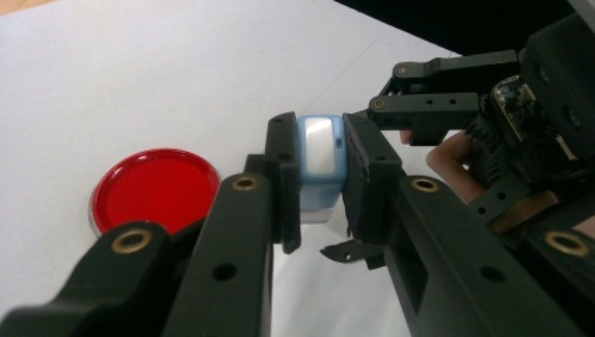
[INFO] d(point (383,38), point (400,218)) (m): 0.393
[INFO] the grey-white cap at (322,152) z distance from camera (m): 0.104
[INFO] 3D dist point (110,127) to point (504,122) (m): 0.258
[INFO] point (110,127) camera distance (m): 0.235
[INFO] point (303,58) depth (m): 0.344
